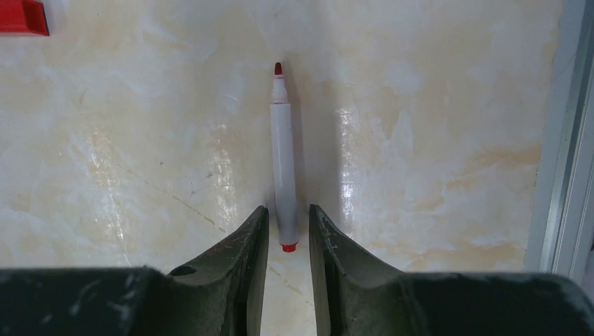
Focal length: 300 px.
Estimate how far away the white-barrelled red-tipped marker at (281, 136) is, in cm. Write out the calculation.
Actual span ≈ 9.1 cm
Endpoints: (277, 61), (289, 252)
Span in pixels = √((289 - 277)² + (252 - 61)²) = 191 px
Depth = focal length · actual span / span in pixels = 300 · 9.1 / 191 = 14.3 cm
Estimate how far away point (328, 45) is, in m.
0.13
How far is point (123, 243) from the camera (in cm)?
15.8
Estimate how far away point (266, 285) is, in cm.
16.4
